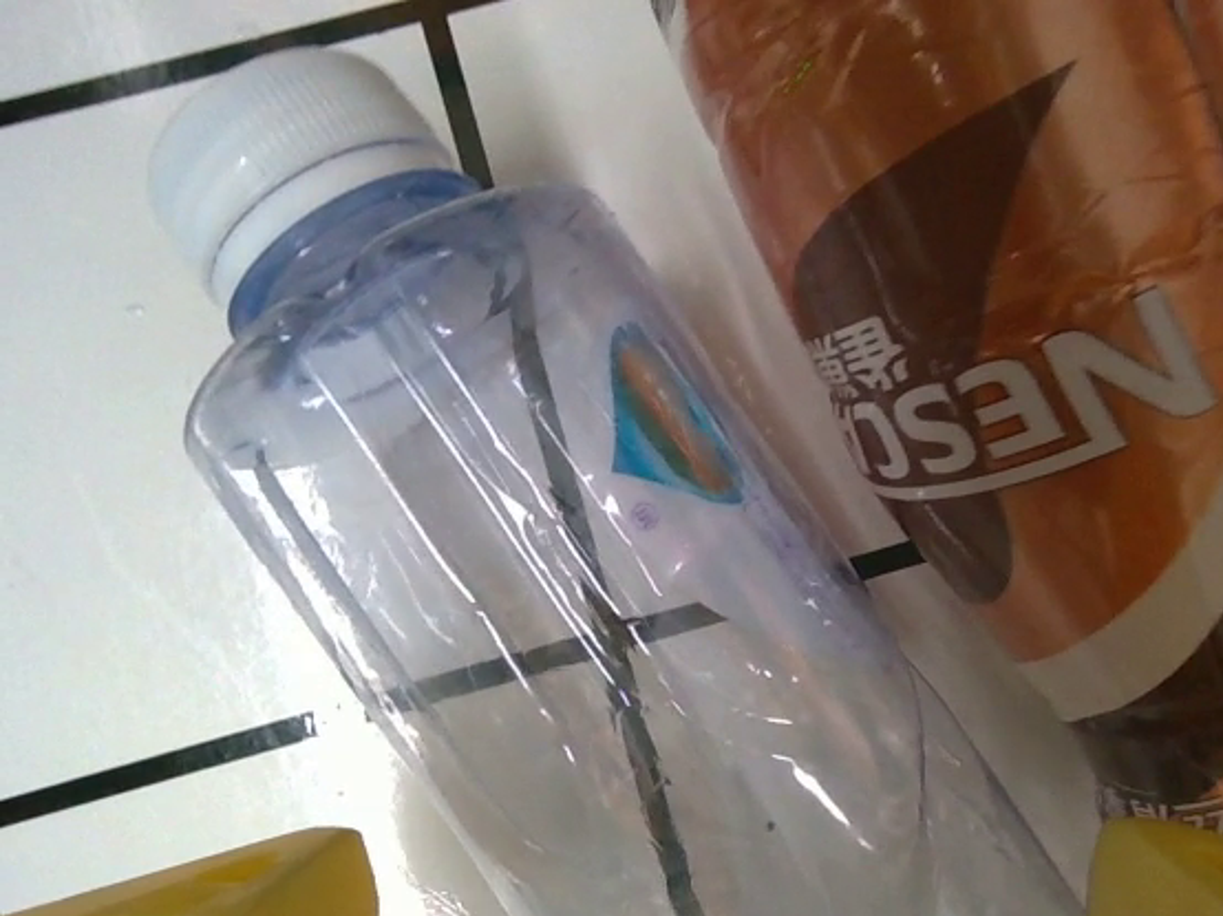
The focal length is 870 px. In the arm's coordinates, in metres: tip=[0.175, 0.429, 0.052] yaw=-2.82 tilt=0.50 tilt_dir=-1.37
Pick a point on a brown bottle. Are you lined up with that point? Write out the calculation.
Brown bottle: at (1047, 243)
Spot straight below the gripper: (706, 775)
Offset right in the image ≈ 0.028 m
Offset up in the image ≈ 0.058 m
Image right, in the arm's axes = (cos(yaw), sin(yaw)) = (cos(-2.82), sin(-2.82)) = (-0.949, -0.316)
Image up, in the arm's axes = (-sin(yaw), cos(yaw)) = (0.316, -0.949)
Move = offset right · image right + offset up · image up = 0.028 · (-0.949, -0.316) + 0.058 · (0.316, -0.949) = (-0.008, -0.064) m
Goal = tip + move = (0.175, 0.429) + (-0.008, -0.064) = (0.167, 0.365) m
Distance to move = √((-0.008)² + (-0.064)²) = 0.064 m
Lined up (within 0.02 m)? 0.064 ≥ 0.02, so no
